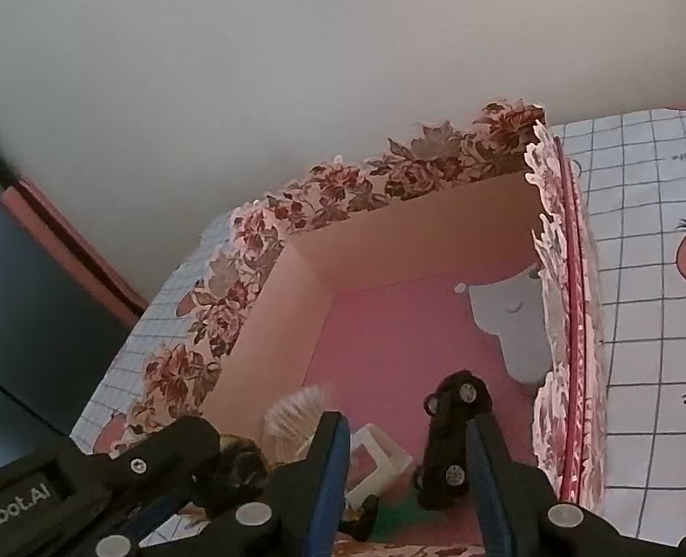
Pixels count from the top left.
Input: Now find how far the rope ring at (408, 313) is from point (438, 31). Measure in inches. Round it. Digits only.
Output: not in the image
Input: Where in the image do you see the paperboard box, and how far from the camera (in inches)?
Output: (316, 229), 14 inches
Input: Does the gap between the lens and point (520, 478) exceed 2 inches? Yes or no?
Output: yes
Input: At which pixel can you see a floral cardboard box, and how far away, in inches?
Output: (270, 252), 14 inches
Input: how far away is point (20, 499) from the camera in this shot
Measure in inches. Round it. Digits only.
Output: 3
